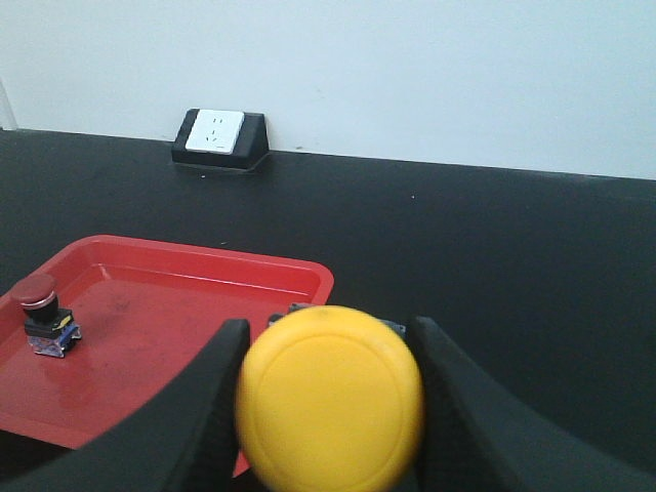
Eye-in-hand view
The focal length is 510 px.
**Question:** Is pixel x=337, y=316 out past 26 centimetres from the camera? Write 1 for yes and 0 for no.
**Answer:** 0

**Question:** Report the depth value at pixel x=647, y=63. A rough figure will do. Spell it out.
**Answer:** Seventy centimetres

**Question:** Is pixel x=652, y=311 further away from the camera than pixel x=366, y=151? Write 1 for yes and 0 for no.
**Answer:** 0

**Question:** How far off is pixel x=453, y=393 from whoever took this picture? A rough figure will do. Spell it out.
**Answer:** Nine centimetres

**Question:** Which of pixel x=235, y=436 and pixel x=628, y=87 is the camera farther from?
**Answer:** Pixel x=628, y=87

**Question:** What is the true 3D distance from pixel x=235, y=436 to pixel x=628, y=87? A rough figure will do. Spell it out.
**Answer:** Eighty centimetres

